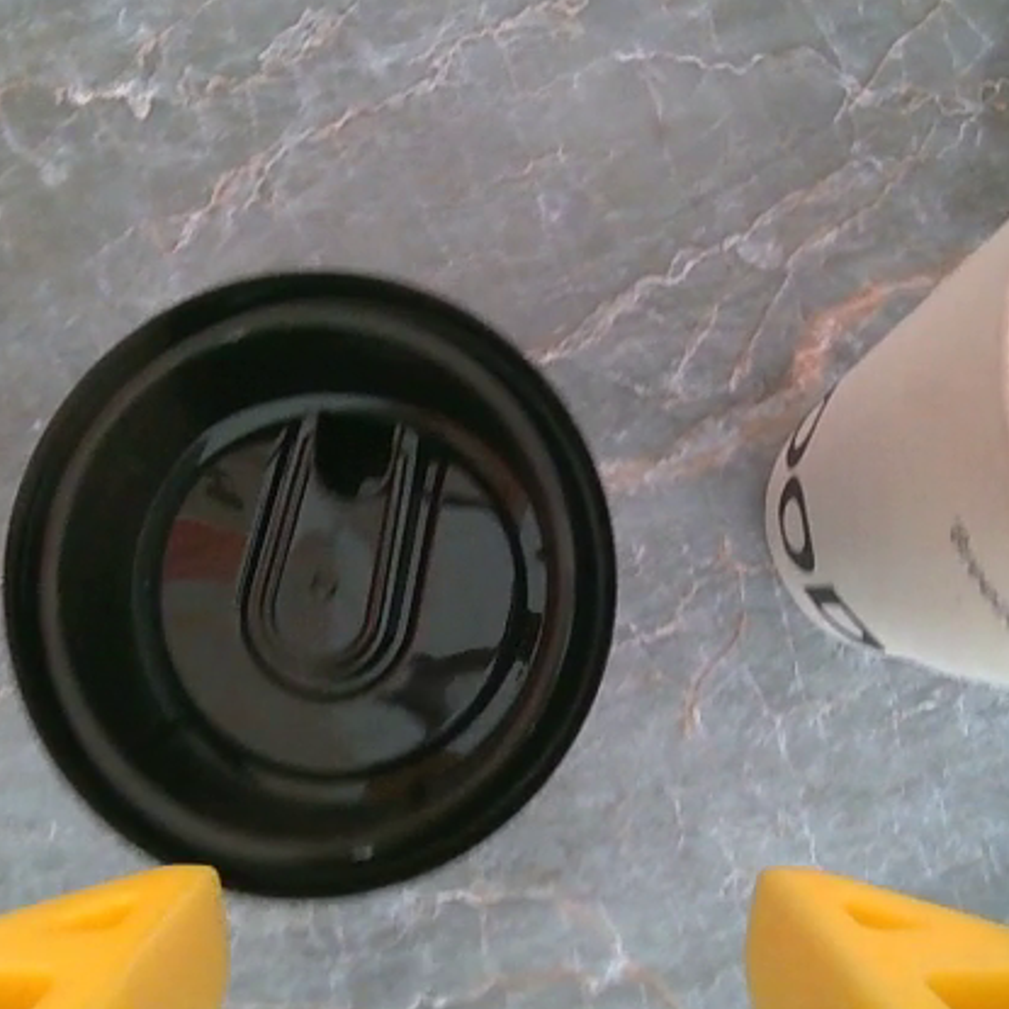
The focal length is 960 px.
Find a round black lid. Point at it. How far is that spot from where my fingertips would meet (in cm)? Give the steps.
Where the fingertips would meet: at (484, 910), depth ~ 9.4 cm
Round black lid: at (307, 577), depth ~ 16.0 cm
Forward = object depth - fingertip depth = 16.0 - 9.4 = 6.6 cm
Right of the fingertips ~ -2.9 cm
Down from the fingertips ~ -3.1 cm
Distance = sqrt(forward**2 + right**2 + down**2) = sqrt(6.6**2 + (-2.9)**2 + (-3.1)**2) = 7.8 cm
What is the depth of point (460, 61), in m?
0.219
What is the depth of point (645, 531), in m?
0.210
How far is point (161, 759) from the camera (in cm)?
14.7
